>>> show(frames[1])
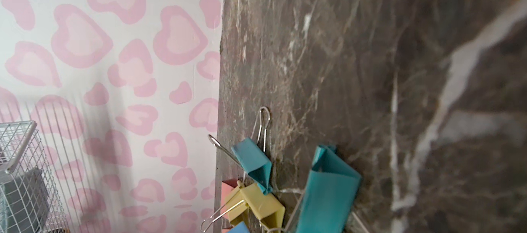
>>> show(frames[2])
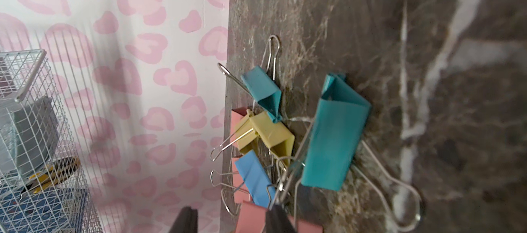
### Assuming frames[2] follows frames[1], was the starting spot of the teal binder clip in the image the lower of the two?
yes

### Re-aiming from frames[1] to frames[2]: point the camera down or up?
down

